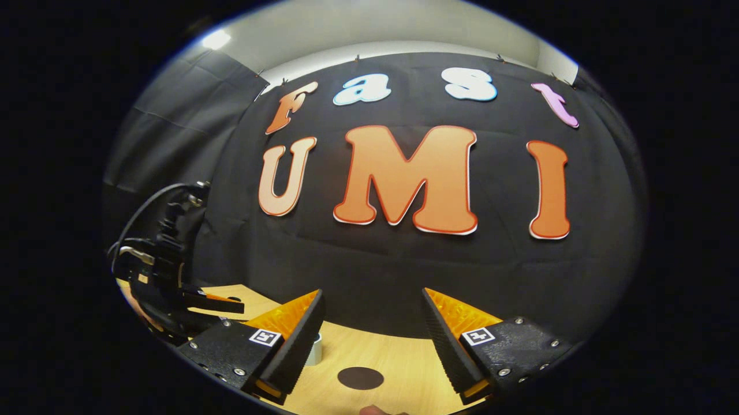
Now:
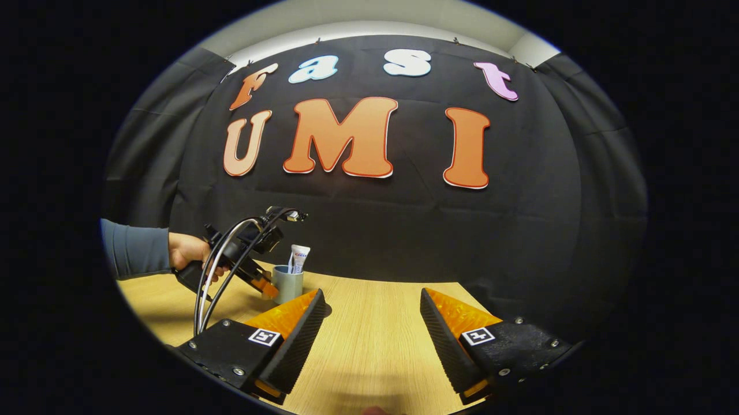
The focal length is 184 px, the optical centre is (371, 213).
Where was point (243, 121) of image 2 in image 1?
[282, 149]
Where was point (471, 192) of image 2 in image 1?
[553, 243]
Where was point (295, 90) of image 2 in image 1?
[343, 113]
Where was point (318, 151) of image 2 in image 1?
[381, 196]
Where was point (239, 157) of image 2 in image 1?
[277, 192]
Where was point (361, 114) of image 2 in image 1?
[433, 149]
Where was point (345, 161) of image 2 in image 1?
[417, 211]
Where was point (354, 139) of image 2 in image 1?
[428, 183]
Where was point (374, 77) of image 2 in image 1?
[437, 101]
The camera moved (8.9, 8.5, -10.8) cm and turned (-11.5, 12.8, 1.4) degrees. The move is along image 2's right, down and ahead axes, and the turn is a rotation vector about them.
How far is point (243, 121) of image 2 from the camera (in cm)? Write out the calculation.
Match in image 1: (282, 149)
Lens distortion: too large to triangulate
Depth by eye: about 56.9 cm
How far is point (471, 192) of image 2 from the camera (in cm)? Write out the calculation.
Match in image 1: (553, 243)
Lens distortion: too large to triangulate
Depth by eye: about 50.2 cm
